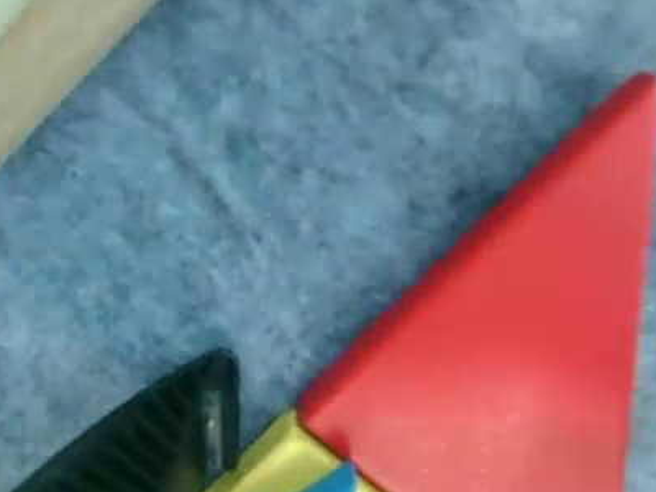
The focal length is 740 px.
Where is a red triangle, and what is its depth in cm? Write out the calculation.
Position in the image: (479, 400)
Edge pixels: (371, 327), (635, 354)
Size in pixels = √((635 - 371)² + (354 - 327)²) = 265 px
True size ≈ 3.7 cm
Depth = focal length × true size / size in pixels = 740 × 3.7 / 265 = 10.3 cm
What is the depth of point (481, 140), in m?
0.104
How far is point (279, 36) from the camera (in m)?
0.099
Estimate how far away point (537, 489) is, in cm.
11.1
